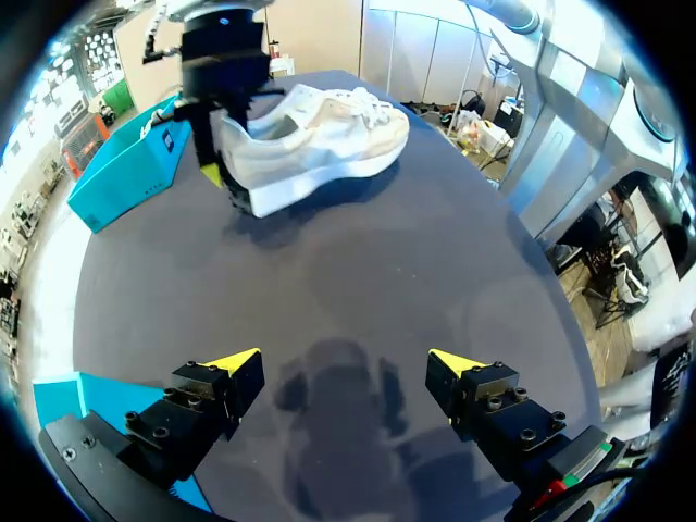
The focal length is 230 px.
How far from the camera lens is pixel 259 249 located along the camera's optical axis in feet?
0.985

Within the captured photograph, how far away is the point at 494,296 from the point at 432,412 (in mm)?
178

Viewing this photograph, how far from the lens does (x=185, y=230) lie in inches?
12.47

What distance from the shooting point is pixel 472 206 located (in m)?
0.354

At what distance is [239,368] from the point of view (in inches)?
3.36

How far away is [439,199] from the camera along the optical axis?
355 millimetres

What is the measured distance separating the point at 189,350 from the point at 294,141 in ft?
0.903

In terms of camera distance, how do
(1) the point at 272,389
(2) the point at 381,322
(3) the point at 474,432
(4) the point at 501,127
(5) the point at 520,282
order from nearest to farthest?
(3) the point at 474,432 → (1) the point at 272,389 → (2) the point at 381,322 → (5) the point at 520,282 → (4) the point at 501,127

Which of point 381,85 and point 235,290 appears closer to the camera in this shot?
point 235,290

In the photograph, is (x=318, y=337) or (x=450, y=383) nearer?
(x=450, y=383)

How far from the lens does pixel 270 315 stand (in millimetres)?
257

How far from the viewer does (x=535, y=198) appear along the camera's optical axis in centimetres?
50.0

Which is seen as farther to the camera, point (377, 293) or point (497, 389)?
point (377, 293)

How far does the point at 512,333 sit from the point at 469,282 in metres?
0.100

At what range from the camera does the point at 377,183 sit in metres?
0.367

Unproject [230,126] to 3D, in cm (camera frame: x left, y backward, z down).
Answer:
(11.4, -17.4, -13.7)

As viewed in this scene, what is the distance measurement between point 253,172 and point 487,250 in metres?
0.339

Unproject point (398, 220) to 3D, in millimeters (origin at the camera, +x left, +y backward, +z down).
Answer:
(-77, -329, -68)

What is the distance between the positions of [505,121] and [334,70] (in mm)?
1990

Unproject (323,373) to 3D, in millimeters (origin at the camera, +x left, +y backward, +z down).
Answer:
(24, -228, 115)

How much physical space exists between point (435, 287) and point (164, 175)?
1.801 feet

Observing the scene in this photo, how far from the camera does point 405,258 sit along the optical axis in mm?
298

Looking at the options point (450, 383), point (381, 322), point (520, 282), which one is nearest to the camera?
point (450, 383)
